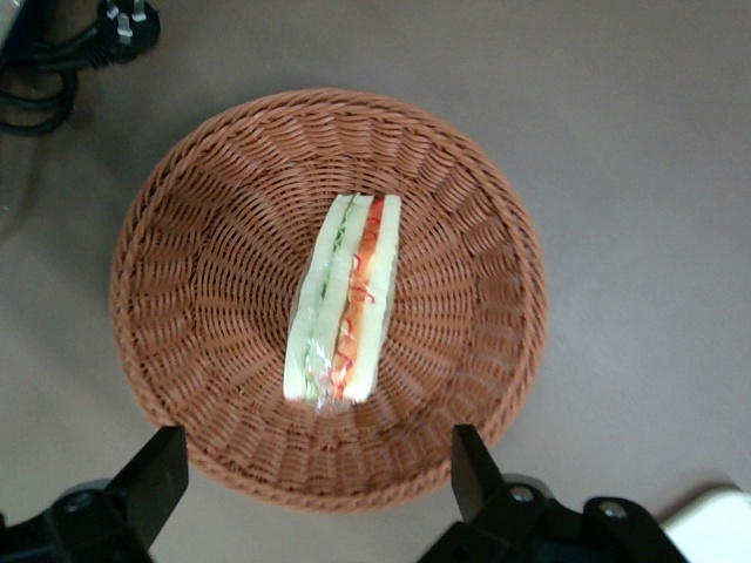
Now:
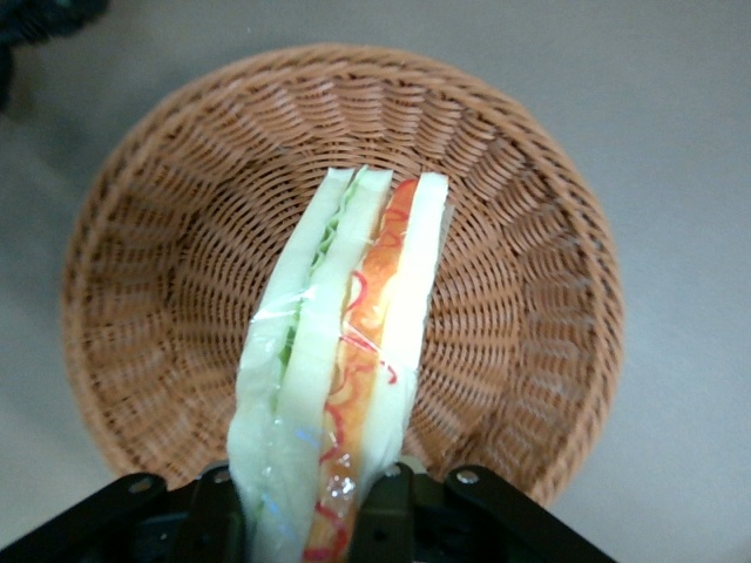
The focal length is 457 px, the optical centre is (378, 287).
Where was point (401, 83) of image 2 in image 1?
[385, 121]
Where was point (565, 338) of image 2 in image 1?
[504, 323]
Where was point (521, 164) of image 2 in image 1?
[474, 186]
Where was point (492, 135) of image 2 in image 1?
[452, 163]
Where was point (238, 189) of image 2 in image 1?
[254, 192]
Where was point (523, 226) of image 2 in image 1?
[477, 234]
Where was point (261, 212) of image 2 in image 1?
[271, 212]
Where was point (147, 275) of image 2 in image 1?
[177, 257]
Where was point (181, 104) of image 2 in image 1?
[216, 128]
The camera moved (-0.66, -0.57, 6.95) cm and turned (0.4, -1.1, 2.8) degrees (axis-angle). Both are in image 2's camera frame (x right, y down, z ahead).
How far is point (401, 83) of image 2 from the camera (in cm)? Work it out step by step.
Same point in image 1: (385, 121)
Lens distortion: small
Without the rotation = (385, 121) rotated by (-0.4, 1.1, -2.8) degrees = (386, 124)
Disparity in y = 124 − 83 = 41 px
Pixels from centre = 124 − 287 = -163 px
Depth = (focal length × move down − pixels from centre × move ahead) ÷ disparity = (457 × (-0.57) − (-163) × 6.95) ÷ 41 = (-260.49 − (-1132.85)) ÷ 41 = 872.36 ÷ 41 = 21.3 cm
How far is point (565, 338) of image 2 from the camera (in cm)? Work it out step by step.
Same point in image 1: (504, 323)
Lens distortion: small
Without the rotation = (504, 323) rotated by (-0.4, 1.1, -2.8) degrees = (515, 320)
Disparity in x = 515 − 565 = -50 px
Pixels from centre = 515 − 378 = 137 px
Depth = (focal length × move right − pixels from centre × move ahead) ÷ disparity = (457 × (-0.66) − 137 × 6.95) ÷ (-50) = (-301.62 − 952.15) ÷ (-50) = -1253.77 ÷ (-50) = 25.1 cm
